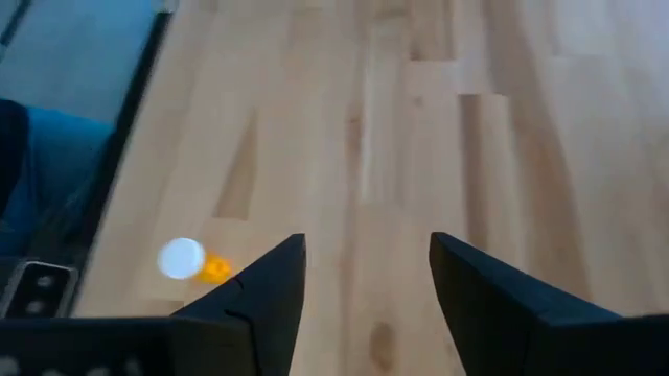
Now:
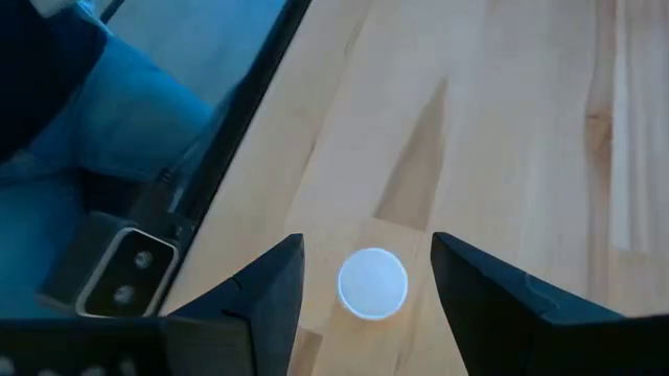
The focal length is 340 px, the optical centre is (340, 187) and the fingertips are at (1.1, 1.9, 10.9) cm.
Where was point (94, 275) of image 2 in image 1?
[5, 299]
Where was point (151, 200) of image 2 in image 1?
[44, 239]
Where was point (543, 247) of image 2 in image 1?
[320, 213]
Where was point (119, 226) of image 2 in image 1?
[17, 262]
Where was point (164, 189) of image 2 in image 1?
[54, 230]
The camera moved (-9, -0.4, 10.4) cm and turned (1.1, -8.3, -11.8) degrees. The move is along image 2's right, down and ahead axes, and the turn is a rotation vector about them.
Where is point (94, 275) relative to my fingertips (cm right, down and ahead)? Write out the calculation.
Same point in image 1: (5, 299)
Lens distortion: small
Without the rotation = (5, 299) rotated by (-1.1, 8.3, 11.8) degrees = (75, 234)
Disparity in y = 234 - 275 = -41 px
Pixels from centre = 234 - 187 = 47 px
Depth = (focal length * move down - pixels from centre * move ahead) / disparity = (340 * (-0.4) - 47 * 10.4) / (-41) = (-136 - 488.8) / (-41) = -624.8 / (-41) = 15.2 cm
Right of the camera ~ -11.2 cm
Down from the camera ~ 4.0 cm
Offset = (right, down, depth) - fingertips = (-11.2, 4.0, 15.2) - (1.1, 1.9, 10.9) = (-12.3, 2.1, 4.3) cm
If I closed now, would that point be between the fingertips? no
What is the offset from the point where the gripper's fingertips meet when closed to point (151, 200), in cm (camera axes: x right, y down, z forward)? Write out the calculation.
Same point in image 1: (44, 239)
Lens distortion: small, but there's too little parallax to triangulate reliably
Estimated depth ~ 18.0 cm
Right of the camera ~ -10.2 cm
Down from the camera ~ 0.7 cm
Offset = (right, down, depth) - fingertips = (-10.2, 0.7, 18.0) - (1.1, 1.9, 10.9) = (-11.3, -1.2, 7.1) cm
If I closed now, would that point be between the fingertips? no
